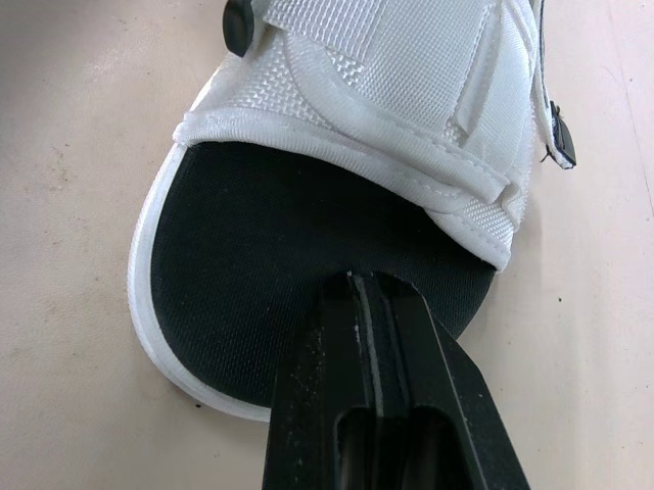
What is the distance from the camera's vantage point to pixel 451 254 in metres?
0.109

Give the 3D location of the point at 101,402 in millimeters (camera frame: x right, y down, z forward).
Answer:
(-48, 33, 84)

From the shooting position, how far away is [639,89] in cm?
29.2

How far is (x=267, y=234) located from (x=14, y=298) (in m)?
0.054

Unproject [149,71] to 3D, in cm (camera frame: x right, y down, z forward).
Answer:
(-5.0, -4.9, 11.1)

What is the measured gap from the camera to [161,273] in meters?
0.083

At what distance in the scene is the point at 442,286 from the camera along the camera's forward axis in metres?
0.108

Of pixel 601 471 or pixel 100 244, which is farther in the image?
pixel 601 471

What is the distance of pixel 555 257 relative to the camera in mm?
179

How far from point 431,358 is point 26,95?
0.108 meters

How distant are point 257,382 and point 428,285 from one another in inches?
1.97

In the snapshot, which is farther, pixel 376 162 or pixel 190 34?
pixel 190 34

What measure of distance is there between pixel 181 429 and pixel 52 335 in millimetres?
34

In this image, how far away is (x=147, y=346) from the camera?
0.085m

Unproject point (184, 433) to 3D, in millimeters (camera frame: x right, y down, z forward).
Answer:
(-32, 42, 88)

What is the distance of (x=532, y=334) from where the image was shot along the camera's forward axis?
0.518 feet

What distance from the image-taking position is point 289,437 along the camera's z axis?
0.175 ft

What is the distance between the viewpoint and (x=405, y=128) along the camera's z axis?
0.086m

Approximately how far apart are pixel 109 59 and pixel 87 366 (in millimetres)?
79

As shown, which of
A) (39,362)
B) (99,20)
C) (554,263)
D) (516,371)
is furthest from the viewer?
(554,263)

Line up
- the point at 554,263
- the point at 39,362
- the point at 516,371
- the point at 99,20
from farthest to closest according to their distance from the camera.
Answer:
the point at 554,263
the point at 516,371
the point at 99,20
the point at 39,362

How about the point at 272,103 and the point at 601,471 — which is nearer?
the point at 272,103
